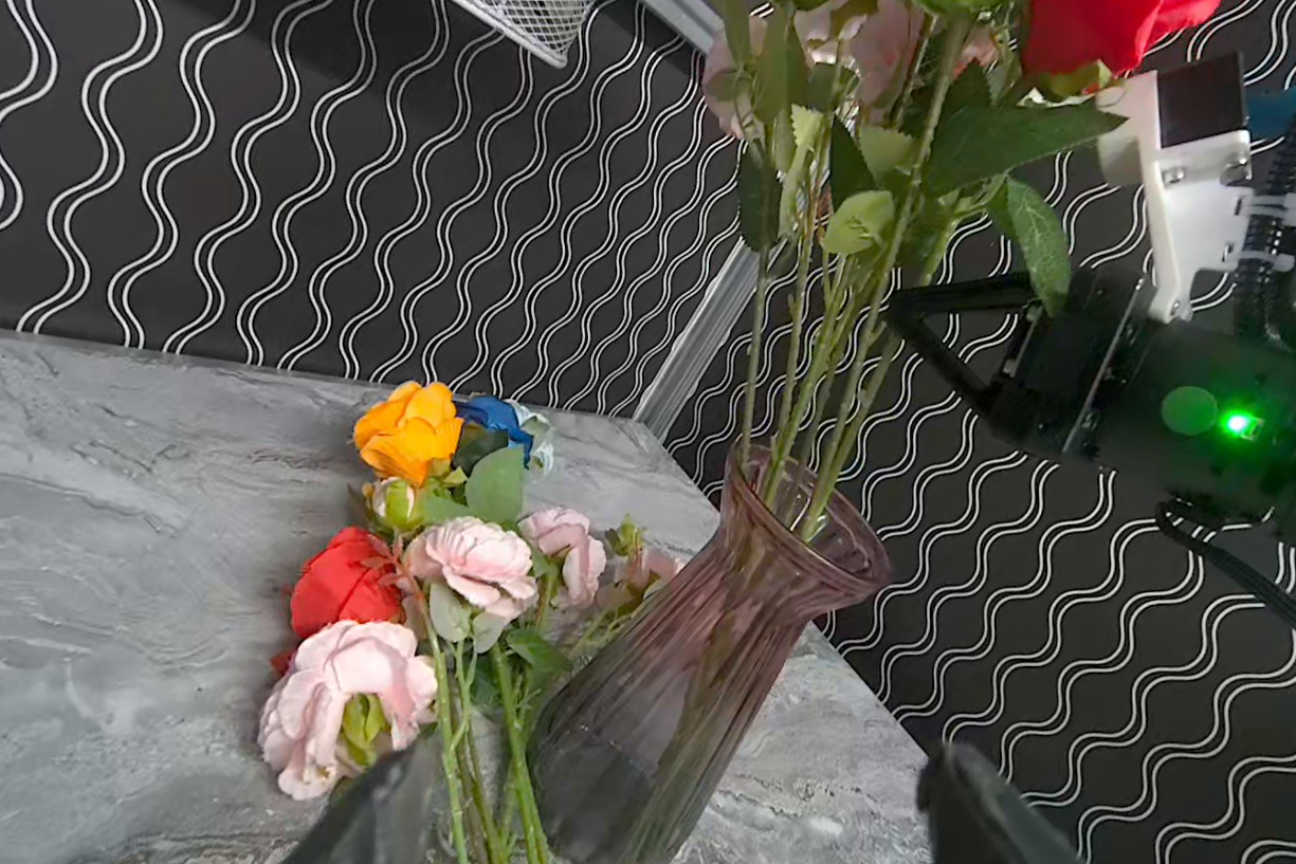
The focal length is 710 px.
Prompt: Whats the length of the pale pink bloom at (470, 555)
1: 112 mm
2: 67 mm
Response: 2: 67 mm

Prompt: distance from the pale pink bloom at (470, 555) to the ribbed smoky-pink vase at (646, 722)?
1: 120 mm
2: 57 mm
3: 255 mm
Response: 1: 120 mm

